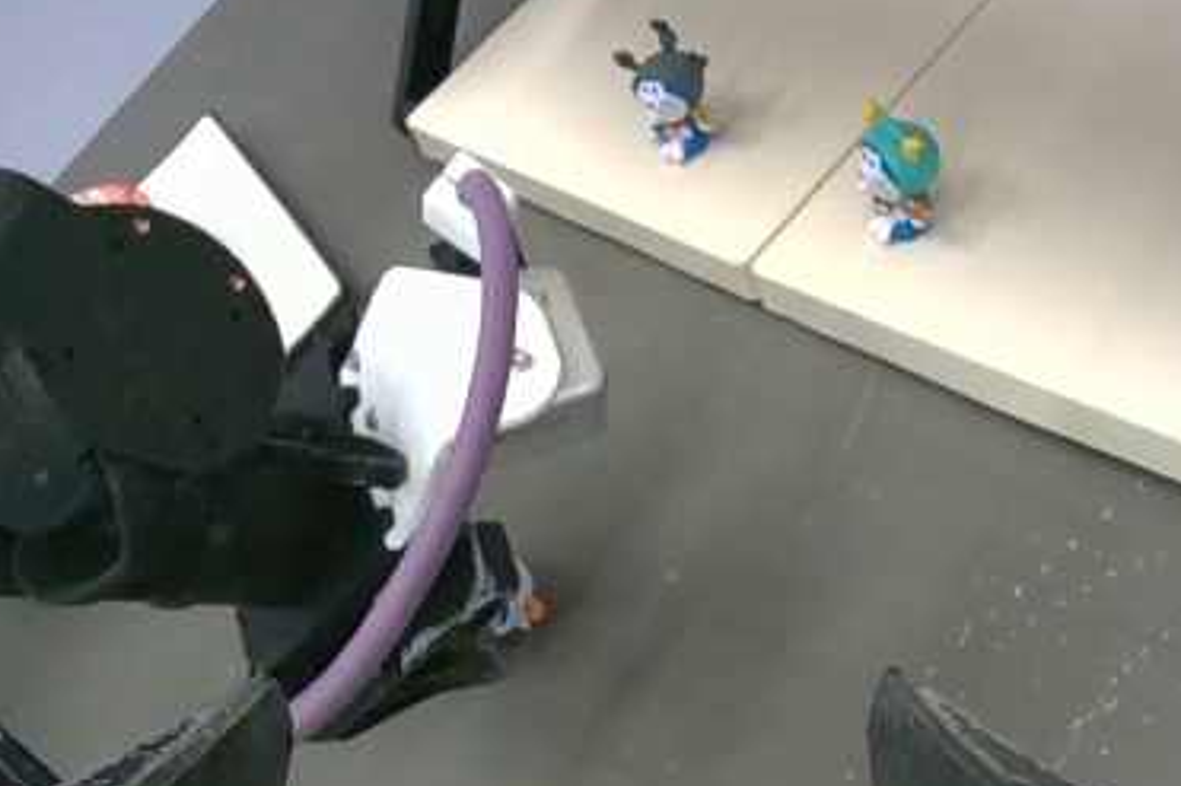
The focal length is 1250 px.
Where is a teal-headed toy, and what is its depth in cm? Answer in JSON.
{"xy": [902, 151], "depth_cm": 42.9}
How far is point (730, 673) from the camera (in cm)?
42.8
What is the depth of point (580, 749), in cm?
43.5
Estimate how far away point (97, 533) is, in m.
0.268
